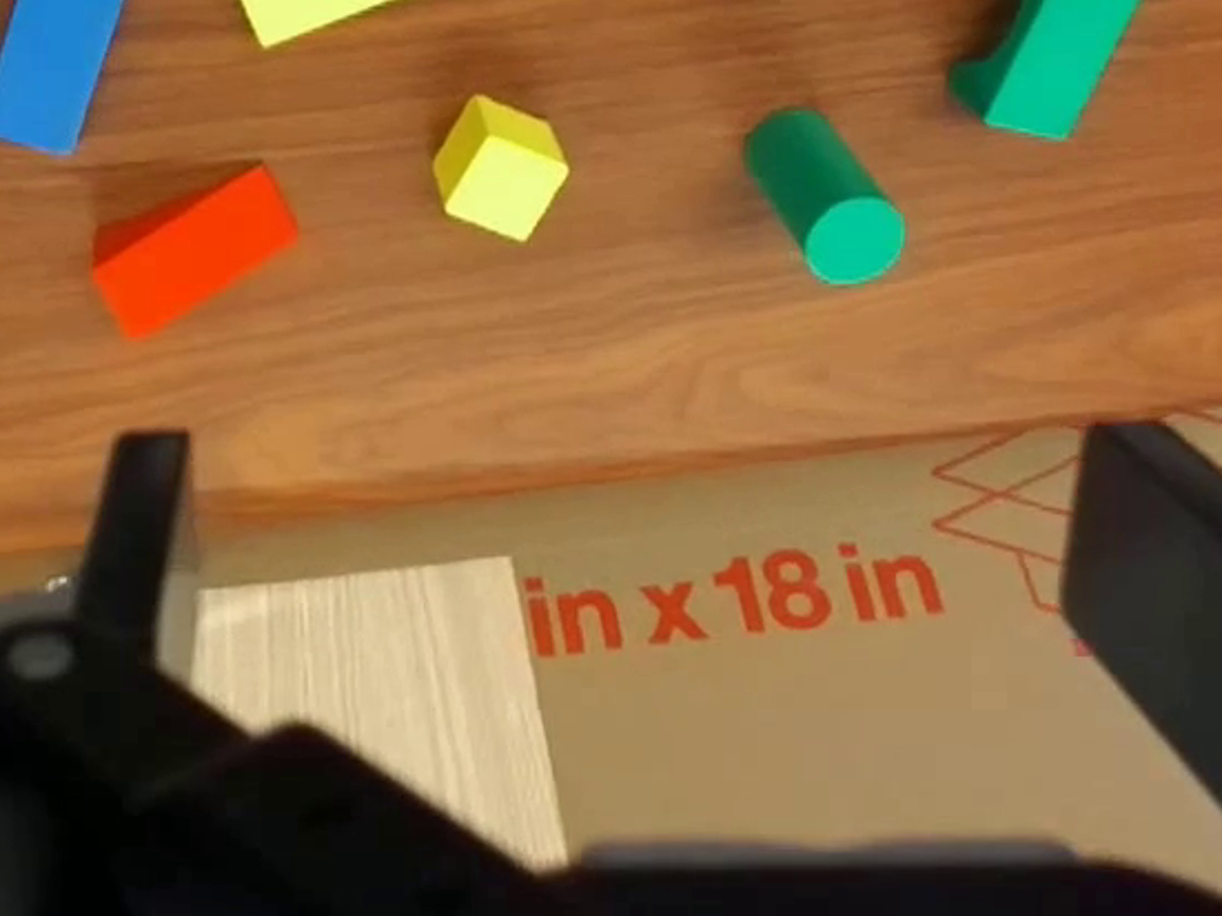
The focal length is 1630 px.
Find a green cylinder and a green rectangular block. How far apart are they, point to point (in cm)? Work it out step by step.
Green cylinder: pixel (817, 182), depth ≈ 50.4 cm
Green rectangular block: pixel (1023, 87), depth ≈ 50.2 cm
Offset across the image ≈ 6.9 cm
Depth offset = 50.4 - 50.2 = 0.2 cm
Total distance = sqrt(offset across the image^2 + depth offset^2) = sqrt(6.9^2 + 0.2^2) = 6.9 cm
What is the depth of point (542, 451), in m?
0.608
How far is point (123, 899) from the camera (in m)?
0.099
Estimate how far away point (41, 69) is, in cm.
50.1
